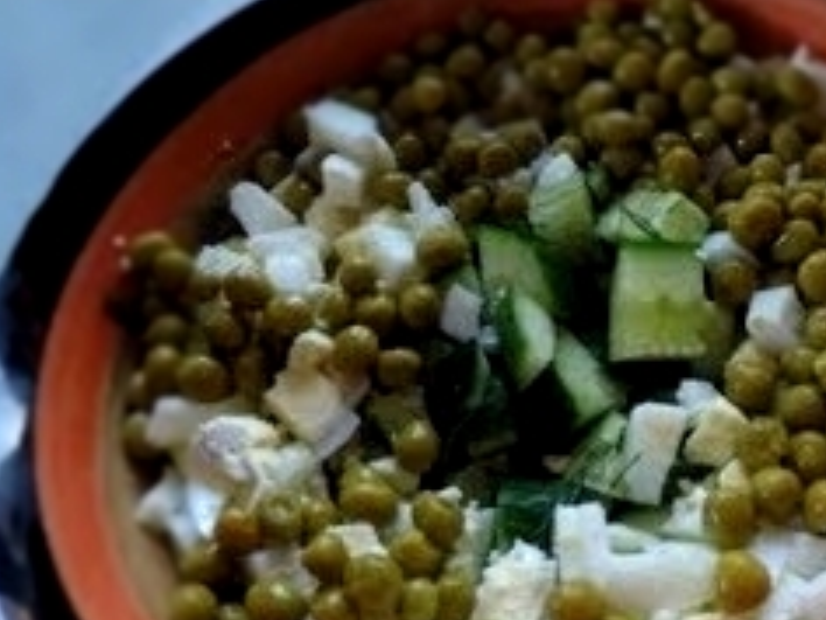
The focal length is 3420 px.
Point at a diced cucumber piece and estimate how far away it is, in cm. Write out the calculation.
Location: (659, 306)
Edge pixels: (649, 246), (670, 359)
Apparent size = sqrt((670 - 649)**2 + (359 - 246)**2) = 115 px
True size ~ 2.0 cm
Distance = focal length * true size / apparent size = 3420 * 2.0 / 115 = 59.5 cm
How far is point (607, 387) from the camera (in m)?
0.59
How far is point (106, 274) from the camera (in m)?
0.65
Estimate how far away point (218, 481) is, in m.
0.63
